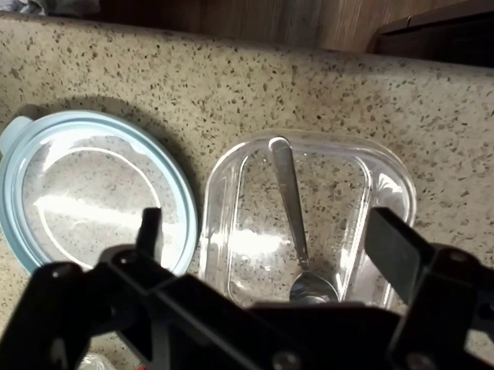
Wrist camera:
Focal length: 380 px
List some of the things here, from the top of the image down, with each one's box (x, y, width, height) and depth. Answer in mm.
- clear glass container: [199, 130, 217, 177]; 326 mm
- metal spoon: [269, 137, 69, 167]; 306 mm

